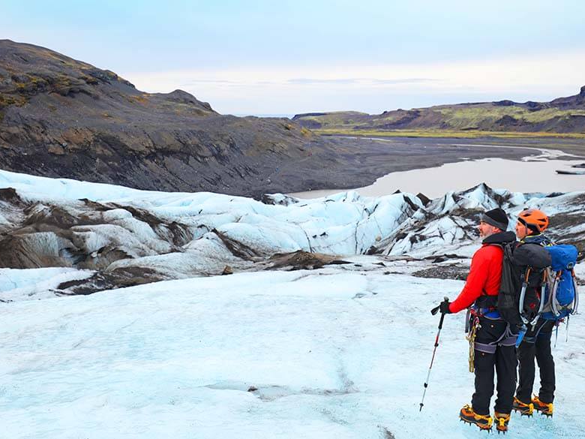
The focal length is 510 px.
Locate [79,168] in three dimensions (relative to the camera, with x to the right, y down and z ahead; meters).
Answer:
(-21.79, -5.21, 51.34)

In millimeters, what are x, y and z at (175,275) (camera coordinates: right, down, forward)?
(-3841, 1839, 16512)

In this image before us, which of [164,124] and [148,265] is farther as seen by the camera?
[164,124]

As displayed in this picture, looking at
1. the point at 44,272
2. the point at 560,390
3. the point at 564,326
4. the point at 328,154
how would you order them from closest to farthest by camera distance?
the point at 560,390, the point at 564,326, the point at 44,272, the point at 328,154

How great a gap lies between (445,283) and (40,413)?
9591 mm

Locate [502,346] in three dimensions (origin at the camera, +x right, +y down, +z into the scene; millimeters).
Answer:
(2012, 1213, 4902)

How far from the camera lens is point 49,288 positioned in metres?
13.5

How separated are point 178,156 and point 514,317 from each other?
5707cm

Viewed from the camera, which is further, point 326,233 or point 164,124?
point 164,124

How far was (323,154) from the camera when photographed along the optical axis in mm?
76185

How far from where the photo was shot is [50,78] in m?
61.7

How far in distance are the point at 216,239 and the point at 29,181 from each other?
12.3 meters

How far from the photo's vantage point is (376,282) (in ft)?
41.1

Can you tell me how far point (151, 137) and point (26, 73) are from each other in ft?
58.3

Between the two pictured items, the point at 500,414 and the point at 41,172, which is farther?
the point at 41,172

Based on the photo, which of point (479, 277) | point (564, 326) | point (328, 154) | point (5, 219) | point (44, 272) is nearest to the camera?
point (479, 277)

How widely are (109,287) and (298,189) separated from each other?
1818 inches

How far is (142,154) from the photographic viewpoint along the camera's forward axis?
184 feet

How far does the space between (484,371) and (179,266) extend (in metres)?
13.8

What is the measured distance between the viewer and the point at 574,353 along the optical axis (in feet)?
24.6

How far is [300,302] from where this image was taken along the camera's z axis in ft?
34.5

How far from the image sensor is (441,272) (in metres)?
14.2

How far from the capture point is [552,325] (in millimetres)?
5138
